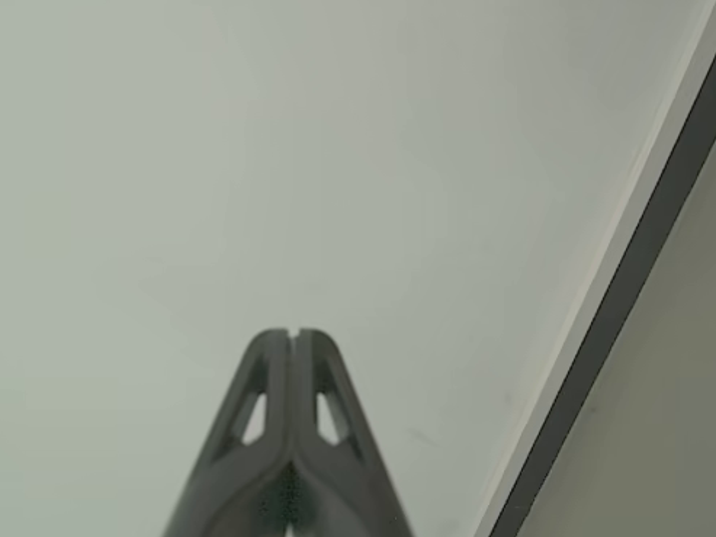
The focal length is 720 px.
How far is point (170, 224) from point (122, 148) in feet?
0.290

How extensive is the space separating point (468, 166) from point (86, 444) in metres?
0.555

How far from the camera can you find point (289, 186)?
2.316 feet

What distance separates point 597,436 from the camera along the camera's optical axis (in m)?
0.870

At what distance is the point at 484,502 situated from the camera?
0.971 metres

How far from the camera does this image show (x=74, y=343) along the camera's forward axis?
0.762 m

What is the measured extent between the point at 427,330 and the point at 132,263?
1.098 ft

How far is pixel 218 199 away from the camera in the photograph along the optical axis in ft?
2.302

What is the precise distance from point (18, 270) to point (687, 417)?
0.699 m

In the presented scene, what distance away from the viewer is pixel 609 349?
86.3 centimetres

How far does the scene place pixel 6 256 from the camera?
70.0cm

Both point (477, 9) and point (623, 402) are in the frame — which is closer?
point (477, 9)

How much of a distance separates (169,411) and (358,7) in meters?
0.495

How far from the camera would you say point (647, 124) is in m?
0.726

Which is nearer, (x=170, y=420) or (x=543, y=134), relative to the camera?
(x=543, y=134)

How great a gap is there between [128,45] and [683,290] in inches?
23.66

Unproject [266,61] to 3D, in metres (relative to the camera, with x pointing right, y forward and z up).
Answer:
(-0.084, 0.643, 0.185)

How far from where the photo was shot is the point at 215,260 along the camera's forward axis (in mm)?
736

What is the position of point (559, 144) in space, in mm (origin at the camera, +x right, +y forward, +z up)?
(196, 724, 121)

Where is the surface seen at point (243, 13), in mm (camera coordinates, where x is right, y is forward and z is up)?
(-101, 621, 220)
